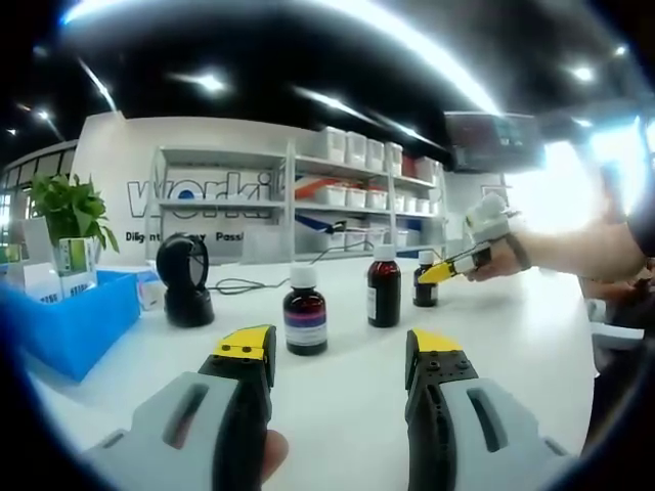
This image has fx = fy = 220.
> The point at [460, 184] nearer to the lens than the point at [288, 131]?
nope
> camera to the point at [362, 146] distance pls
2.44 meters
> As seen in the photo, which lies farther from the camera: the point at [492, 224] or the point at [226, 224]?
the point at [226, 224]
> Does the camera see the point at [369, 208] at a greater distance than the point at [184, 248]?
yep
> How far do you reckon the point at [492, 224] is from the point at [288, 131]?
2.75 meters
